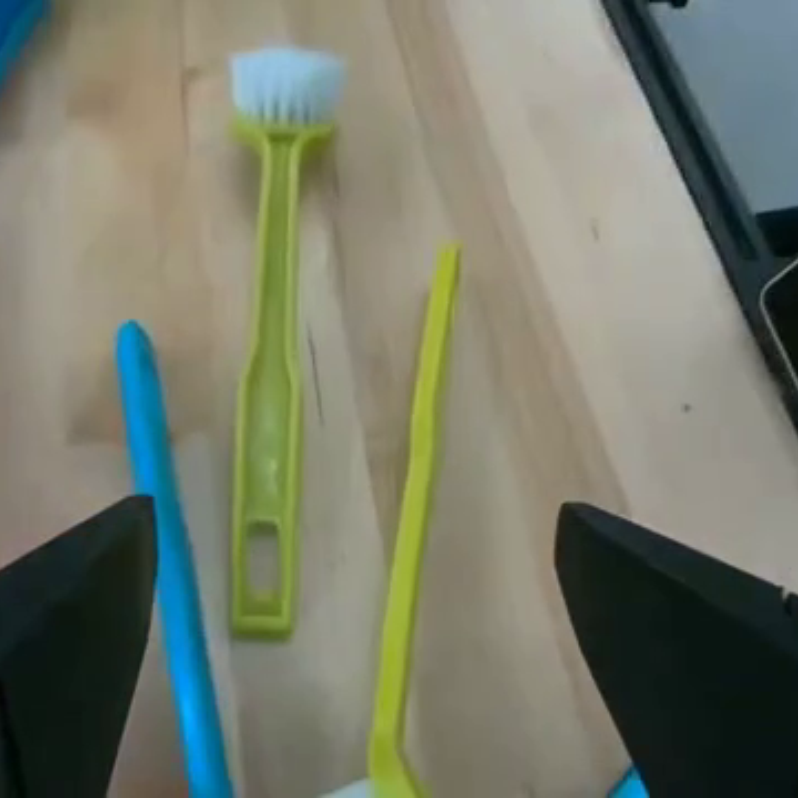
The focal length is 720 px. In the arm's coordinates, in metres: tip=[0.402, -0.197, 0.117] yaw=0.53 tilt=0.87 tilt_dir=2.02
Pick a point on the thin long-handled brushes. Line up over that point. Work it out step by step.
Thin long-handled brushes: at (271, 353)
Where the gripper would land: (308, 653)
Gap right in the picture ~ -0.012 m
Gap up in the picture ~ 0.082 m
Picture right, in the arm's axes = (cos(yaw), sin(yaw)) = (cos(0.53), sin(0.53)) = (0.863, 0.506)
Picture up, in the arm's axes = (-sin(yaw), cos(yaw)) = (-0.506, 0.863)
Move = gap right * picture right + gap up * picture up = -0.012 * (0.863, 0.506) + 0.082 * (-0.506, 0.863) = (-0.052, 0.065) m
New position = tip + move = (0.402, -0.197) + (-0.052, 0.065) = (0.350, -0.132) m
Distance to move = sqrt((-0.052)**2 + 0.065**2) = 0.083 m
Lined up to begin with (within 0.02 m)? 0.083 >= 0.02, so no
